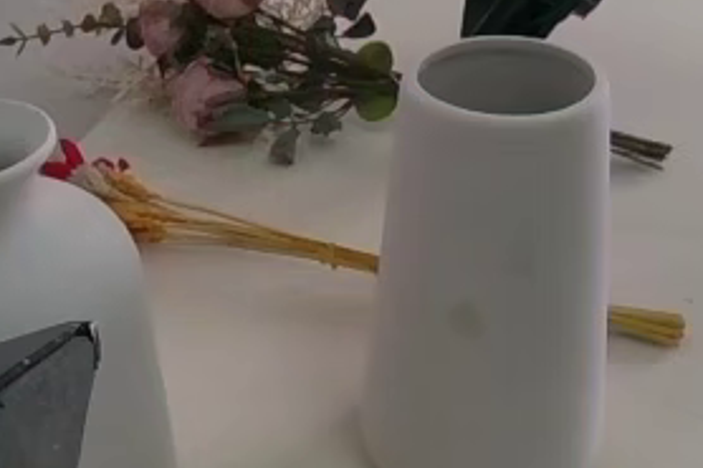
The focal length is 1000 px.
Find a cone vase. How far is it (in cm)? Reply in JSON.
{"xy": [491, 274], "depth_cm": 27.5}
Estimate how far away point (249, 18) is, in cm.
52.2
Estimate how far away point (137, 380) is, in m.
0.290
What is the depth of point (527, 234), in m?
0.268
